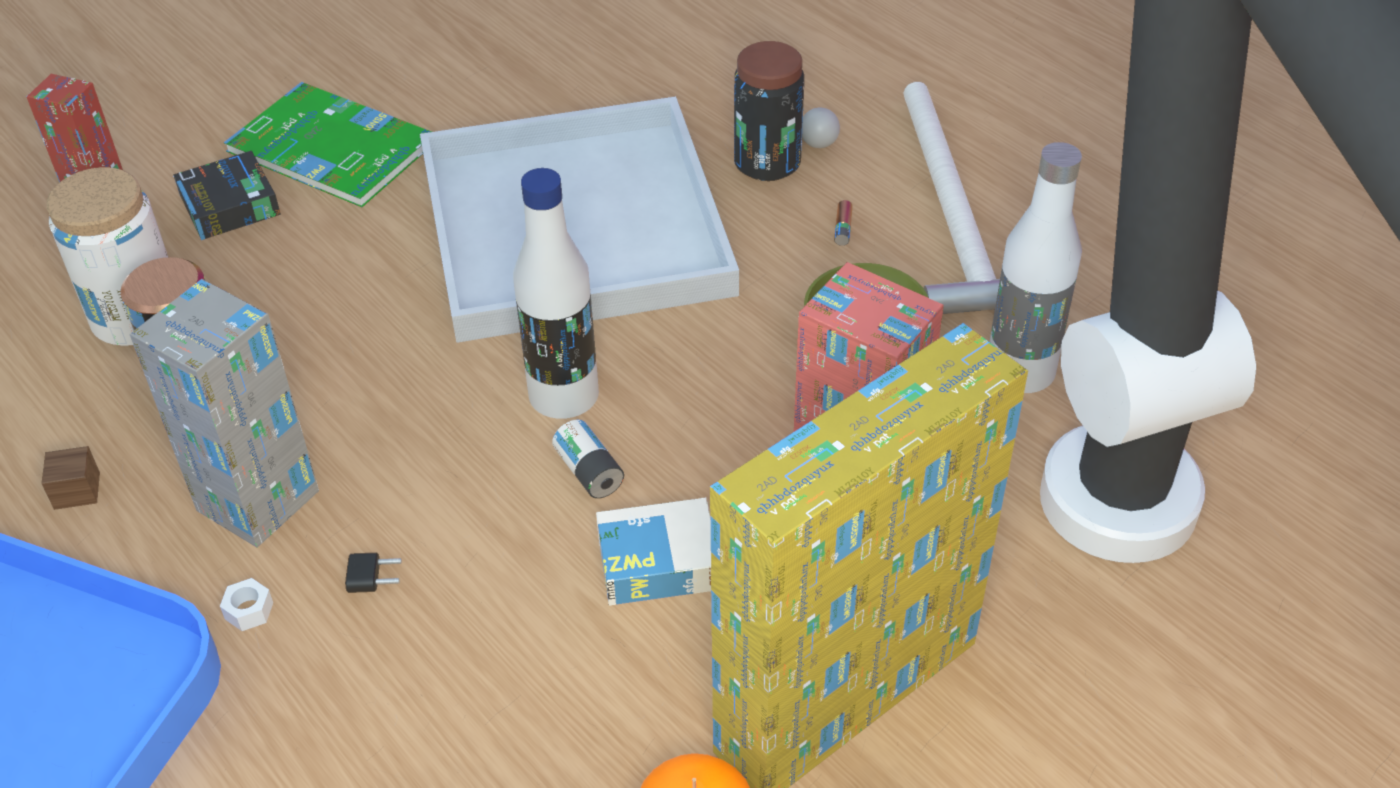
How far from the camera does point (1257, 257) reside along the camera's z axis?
4.820ft

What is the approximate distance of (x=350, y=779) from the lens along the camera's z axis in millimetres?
1109

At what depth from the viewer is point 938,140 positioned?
1554mm

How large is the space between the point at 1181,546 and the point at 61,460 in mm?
884

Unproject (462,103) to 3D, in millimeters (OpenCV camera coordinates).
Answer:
(-245, -300, 1647)

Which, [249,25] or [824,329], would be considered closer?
[824,329]

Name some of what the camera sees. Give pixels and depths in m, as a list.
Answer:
- box (857,556): 0.960 m

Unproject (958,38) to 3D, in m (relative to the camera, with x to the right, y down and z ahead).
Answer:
(0.278, -0.383, 1.717)

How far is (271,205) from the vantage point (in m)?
1.51

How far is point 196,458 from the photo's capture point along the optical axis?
3.955ft

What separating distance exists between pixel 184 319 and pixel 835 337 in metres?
0.47

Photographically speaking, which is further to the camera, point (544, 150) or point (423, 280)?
point (544, 150)

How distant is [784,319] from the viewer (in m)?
1.42

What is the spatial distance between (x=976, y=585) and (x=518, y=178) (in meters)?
0.67

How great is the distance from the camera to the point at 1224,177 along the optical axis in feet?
3.40

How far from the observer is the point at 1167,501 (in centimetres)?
122.6

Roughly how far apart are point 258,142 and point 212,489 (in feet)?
1.61

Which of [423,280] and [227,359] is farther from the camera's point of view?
[423,280]
